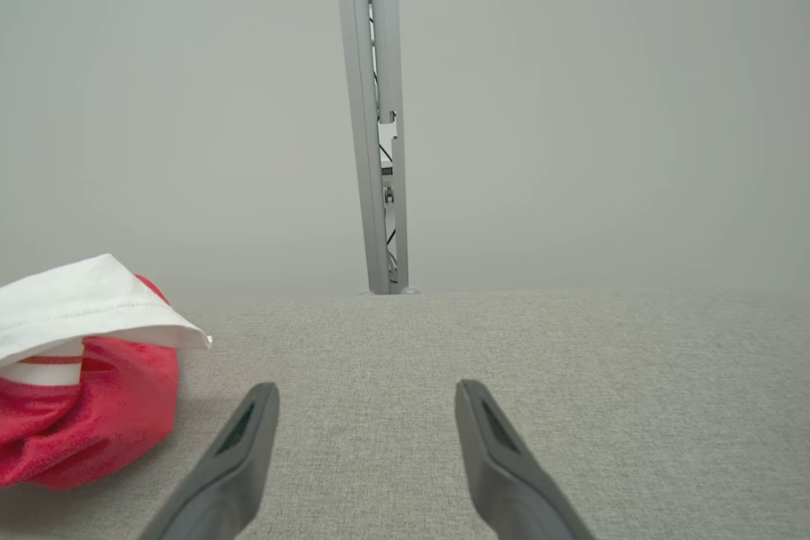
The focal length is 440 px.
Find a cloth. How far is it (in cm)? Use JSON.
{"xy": [74, 415], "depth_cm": 19.9}
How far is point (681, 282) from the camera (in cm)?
65.0
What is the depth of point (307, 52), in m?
0.562
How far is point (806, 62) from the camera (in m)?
0.493
